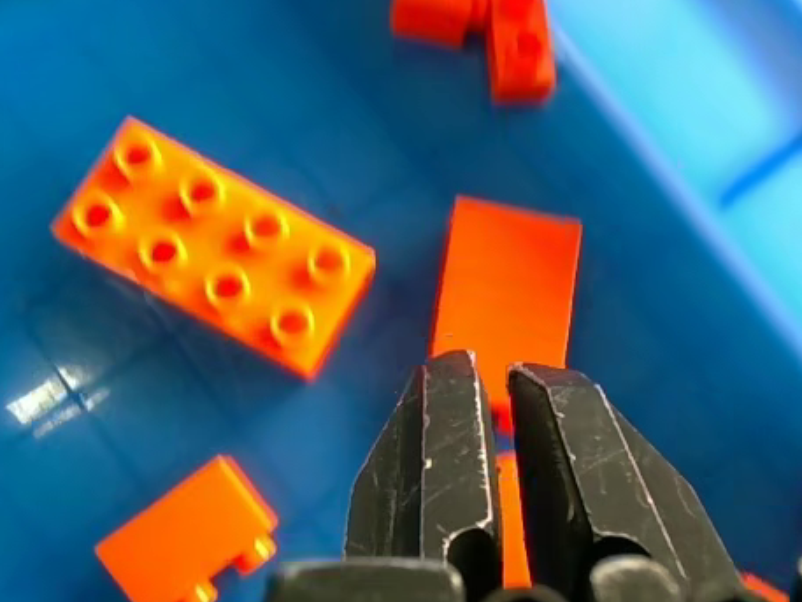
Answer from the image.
What does the orange brick at (174, 223) measure lengthwise? -> ~61 mm.
Report the depth value at the orange brick at (174, 223). -> ~142 mm.
Please check if the orange brick at (174, 223)'s width goes beyond 70 mm. -> No.
